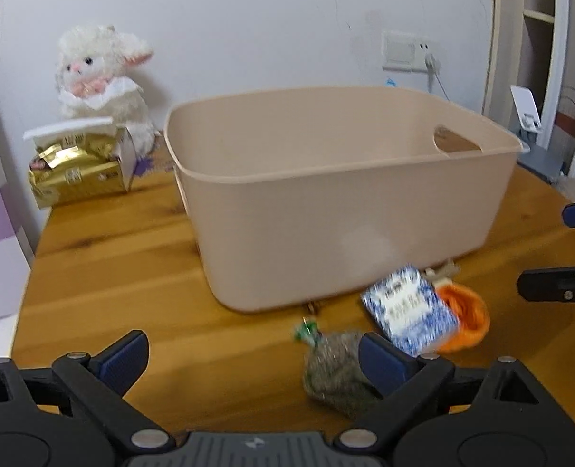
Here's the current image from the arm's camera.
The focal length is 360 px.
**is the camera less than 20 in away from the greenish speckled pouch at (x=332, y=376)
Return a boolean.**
True

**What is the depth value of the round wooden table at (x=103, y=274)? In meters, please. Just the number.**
0.297

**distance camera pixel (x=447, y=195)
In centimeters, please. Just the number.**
24.2

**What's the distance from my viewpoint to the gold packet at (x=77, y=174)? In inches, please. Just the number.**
15.3

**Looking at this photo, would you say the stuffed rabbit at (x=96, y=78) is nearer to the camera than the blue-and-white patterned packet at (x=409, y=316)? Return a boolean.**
False

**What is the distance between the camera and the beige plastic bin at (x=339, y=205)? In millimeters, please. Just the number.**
212

